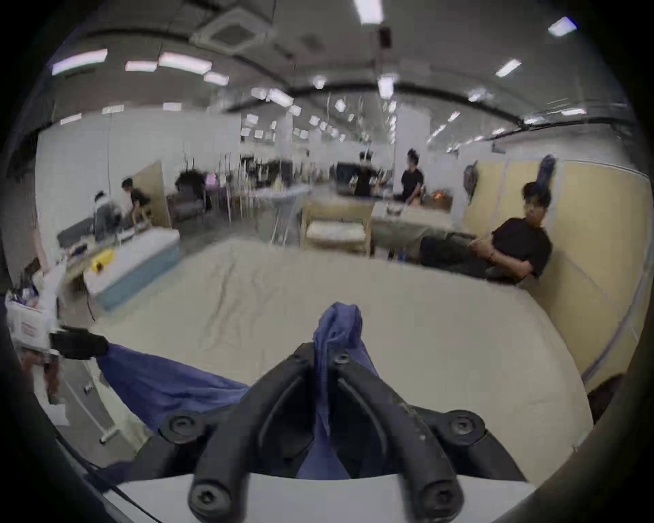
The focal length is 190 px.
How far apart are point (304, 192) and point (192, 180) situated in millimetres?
2500

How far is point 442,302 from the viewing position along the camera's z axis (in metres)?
0.689

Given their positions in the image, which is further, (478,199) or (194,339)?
(478,199)

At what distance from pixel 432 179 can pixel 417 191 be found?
3630 millimetres

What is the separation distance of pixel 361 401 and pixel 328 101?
812.0cm

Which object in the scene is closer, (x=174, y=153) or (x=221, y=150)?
(x=174, y=153)

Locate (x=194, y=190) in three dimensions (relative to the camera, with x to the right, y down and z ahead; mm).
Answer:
(-2421, -1307, 2842)

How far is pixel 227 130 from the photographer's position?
467.2 centimetres

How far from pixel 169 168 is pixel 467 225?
228.75 inches

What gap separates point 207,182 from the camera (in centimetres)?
330.6

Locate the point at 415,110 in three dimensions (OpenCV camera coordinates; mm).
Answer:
(2785, -4773, 4452)

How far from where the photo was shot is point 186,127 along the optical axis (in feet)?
10.983

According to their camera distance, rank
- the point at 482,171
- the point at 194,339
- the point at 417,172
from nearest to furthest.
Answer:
the point at 194,339
the point at 482,171
the point at 417,172

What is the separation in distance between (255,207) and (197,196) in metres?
1.691

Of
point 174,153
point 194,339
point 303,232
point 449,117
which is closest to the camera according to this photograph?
point 194,339

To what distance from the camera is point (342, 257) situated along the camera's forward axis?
1.028m

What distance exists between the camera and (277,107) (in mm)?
5463

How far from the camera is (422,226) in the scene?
173.2 centimetres

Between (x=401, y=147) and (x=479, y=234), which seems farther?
(x=401, y=147)

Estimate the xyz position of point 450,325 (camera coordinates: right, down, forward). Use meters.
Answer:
(0.437, 0.224, 0.574)

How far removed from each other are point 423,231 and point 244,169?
510.1 centimetres

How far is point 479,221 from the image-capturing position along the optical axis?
2.040 metres

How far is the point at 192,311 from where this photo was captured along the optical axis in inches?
23.58
